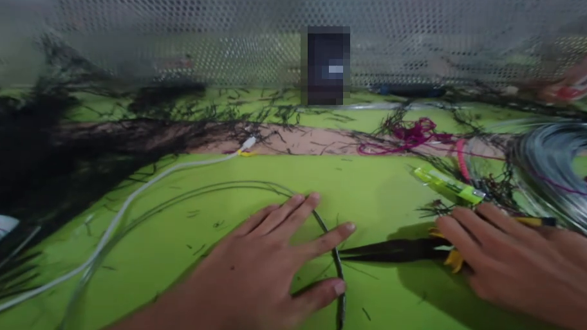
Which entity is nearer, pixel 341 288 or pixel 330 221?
pixel 341 288

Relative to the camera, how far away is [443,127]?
359 mm

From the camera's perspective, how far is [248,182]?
281 mm

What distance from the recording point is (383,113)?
0.386m

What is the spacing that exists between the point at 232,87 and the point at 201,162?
28.5 centimetres

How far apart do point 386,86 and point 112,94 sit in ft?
2.004

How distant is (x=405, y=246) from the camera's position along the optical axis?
0.217 m

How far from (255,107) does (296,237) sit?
31.8 centimetres

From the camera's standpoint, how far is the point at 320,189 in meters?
0.274

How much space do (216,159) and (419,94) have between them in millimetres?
453

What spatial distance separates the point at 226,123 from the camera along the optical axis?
1.226 feet

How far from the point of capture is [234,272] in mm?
184

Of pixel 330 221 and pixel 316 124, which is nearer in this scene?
pixel 330 221

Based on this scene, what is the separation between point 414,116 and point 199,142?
1.288 feet

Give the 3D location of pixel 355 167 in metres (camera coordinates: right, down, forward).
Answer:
(0.089, 0.003, 0.297)

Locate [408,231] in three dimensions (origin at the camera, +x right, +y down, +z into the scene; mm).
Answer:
(126, 96, 238)

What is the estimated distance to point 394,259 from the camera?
217mm

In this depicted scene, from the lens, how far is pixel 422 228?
0.786ft

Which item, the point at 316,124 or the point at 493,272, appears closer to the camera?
the point at 493,272

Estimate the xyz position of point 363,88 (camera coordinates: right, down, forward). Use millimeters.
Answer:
(164, -241, 463)

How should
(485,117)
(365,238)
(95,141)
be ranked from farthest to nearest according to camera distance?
(485,117) > (95,141) > (365,238)

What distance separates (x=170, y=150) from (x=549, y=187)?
52.4 centimetres

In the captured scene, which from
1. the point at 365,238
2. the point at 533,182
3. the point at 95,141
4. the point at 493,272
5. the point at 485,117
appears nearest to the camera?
the point at 493,272
